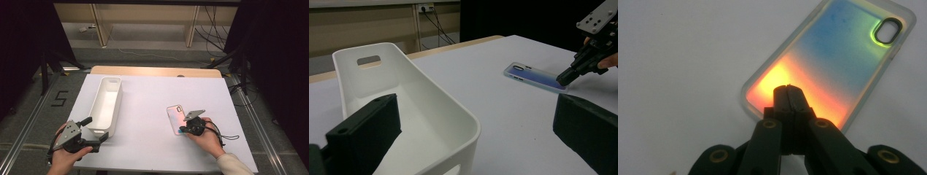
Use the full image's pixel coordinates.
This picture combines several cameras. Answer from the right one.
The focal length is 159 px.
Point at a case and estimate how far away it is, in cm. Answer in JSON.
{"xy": [843, 55], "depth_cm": 13.5}
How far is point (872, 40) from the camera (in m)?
0.14
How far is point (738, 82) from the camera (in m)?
0.13
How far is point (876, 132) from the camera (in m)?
0.11
